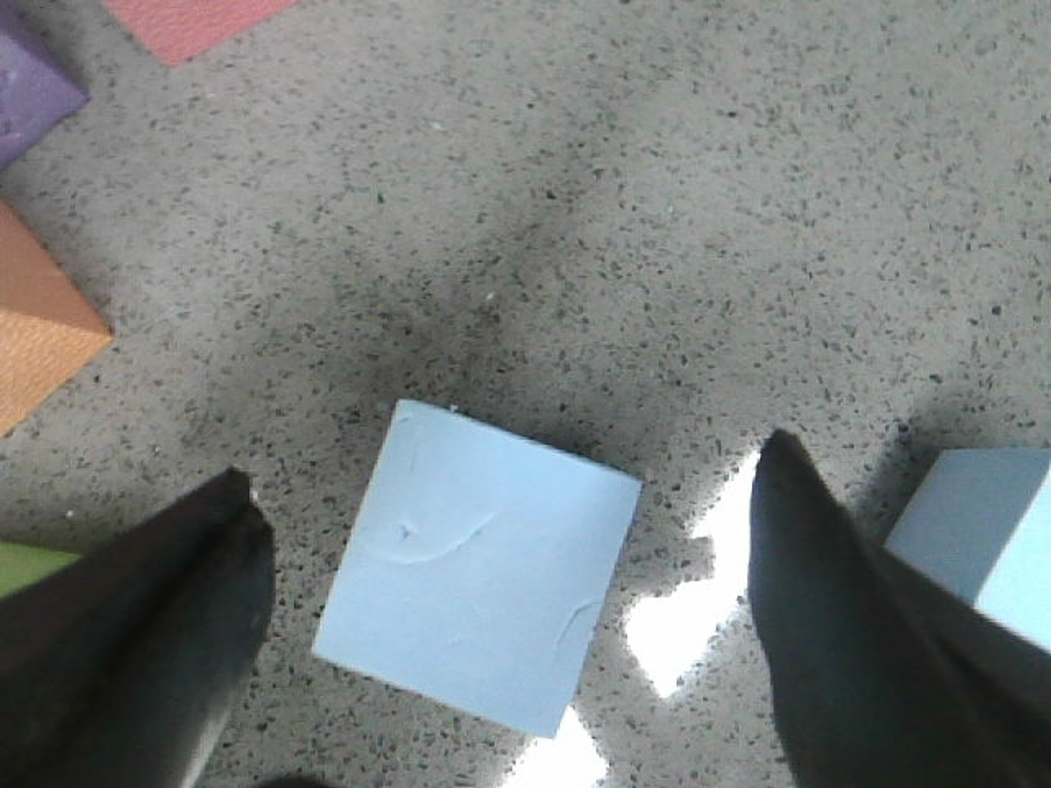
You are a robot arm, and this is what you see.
Q: I need the width of the block seen at x=468, y=595. Reply in plain English.
A: Maybe 5.8 centimetres.
Q: please estimate depth for the block seen at x=468, y=595
Reply in plain English.
A: 17.9 centimetres from the camera.
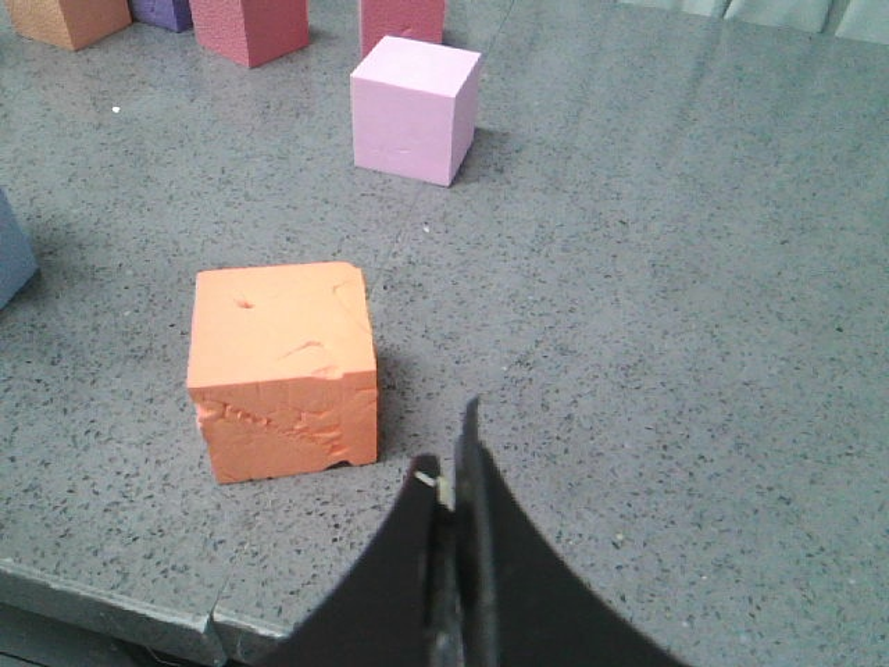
Q: please estimate depth for the block seen at x=282, y=360
Reply in plain English.
A: 23.8 centimetres from the camera.
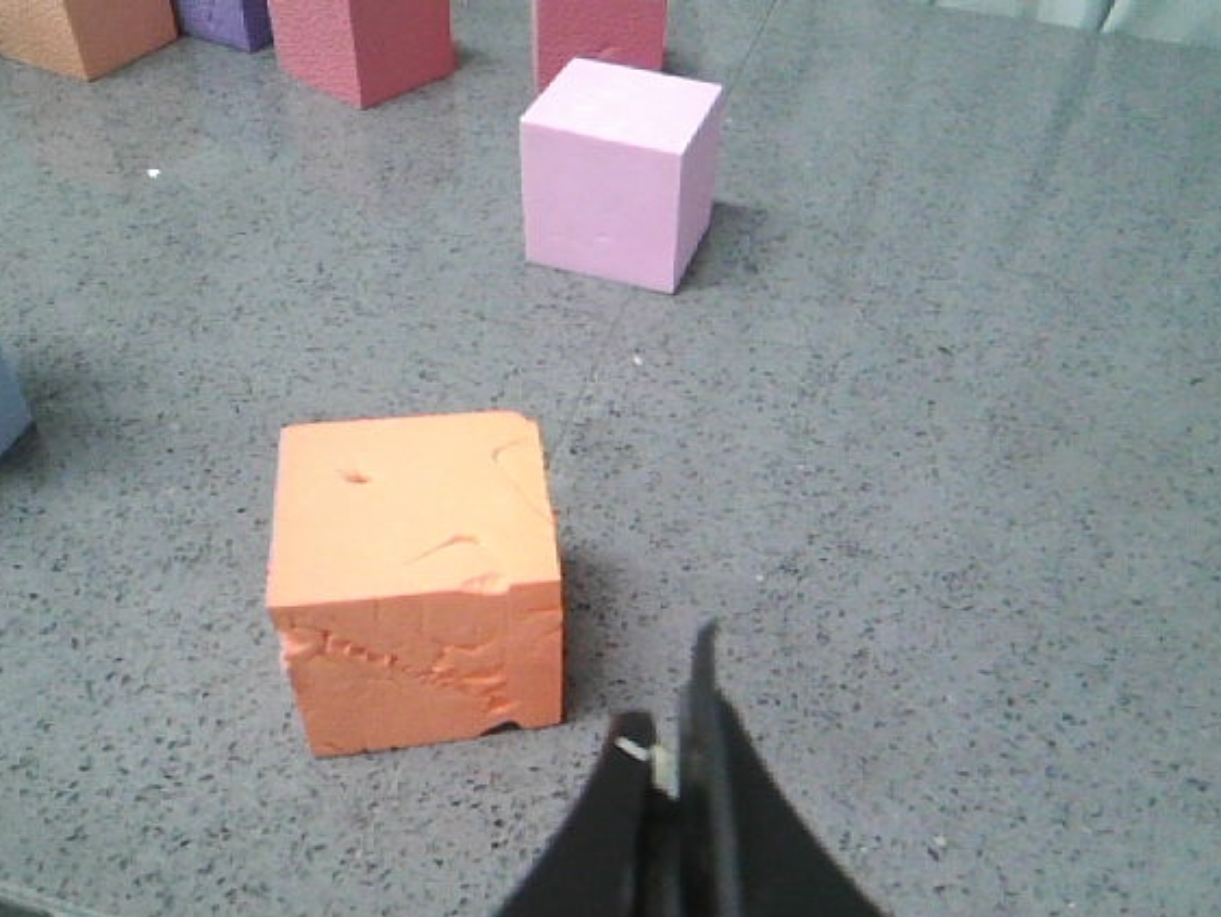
Q: please estimate depth for the block seen at x=413, y=570
Reply in plain English.
A: 23.8 centimetres from the camera.
